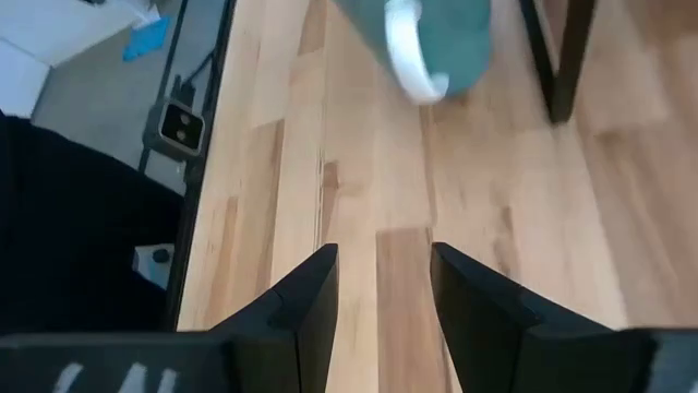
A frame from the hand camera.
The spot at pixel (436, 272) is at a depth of 3.9 in.
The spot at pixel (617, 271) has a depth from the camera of 7.1 in.
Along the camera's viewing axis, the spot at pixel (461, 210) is 8.9 in out.
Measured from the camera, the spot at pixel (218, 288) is 11.4 in away.
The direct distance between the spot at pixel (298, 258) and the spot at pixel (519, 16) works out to 9.5 in.
